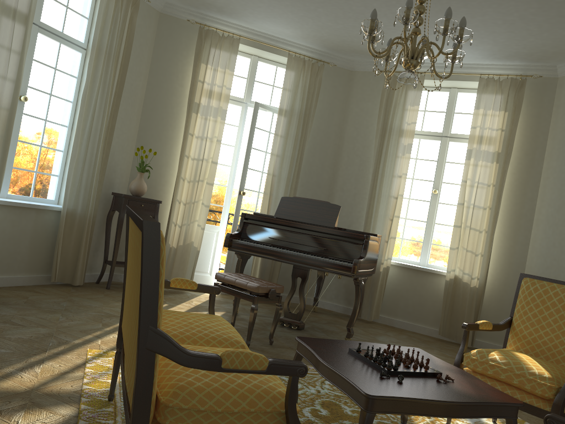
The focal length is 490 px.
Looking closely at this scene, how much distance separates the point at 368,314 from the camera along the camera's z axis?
653cm

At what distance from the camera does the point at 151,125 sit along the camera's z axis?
248 inches

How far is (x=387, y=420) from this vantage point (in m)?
3.15

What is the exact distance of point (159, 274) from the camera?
149cm

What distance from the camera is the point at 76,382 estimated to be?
2888 mm

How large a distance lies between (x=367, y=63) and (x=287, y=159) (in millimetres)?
1838

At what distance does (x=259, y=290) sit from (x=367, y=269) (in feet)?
4.29

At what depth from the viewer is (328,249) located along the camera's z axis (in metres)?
5.05

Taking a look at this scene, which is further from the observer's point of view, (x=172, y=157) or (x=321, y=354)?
(x=172, y=157)

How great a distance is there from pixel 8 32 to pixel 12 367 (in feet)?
10.00

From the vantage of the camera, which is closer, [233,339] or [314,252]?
[233,339]

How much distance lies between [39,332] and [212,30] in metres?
4.26

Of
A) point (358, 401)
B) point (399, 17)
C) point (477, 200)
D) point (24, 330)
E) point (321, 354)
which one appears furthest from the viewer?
point (477, 200)

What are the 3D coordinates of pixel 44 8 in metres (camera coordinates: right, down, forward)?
(-2.52, -2.16, 5.19)

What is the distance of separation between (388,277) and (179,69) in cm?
395

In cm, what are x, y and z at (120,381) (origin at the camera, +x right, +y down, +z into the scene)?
(-100, 104, 301)

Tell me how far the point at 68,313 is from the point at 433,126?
526 cm

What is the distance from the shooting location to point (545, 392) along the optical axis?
2.72 metres

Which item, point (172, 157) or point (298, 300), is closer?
point (172, 157)

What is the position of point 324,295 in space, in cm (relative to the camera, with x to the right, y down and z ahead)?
(60, 120, 708)

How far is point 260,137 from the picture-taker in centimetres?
690

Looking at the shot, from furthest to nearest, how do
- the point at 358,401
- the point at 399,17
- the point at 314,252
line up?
the point at 314,252
the point at 399,17
the point at 358,401

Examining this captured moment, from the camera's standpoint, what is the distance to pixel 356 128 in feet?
23.3
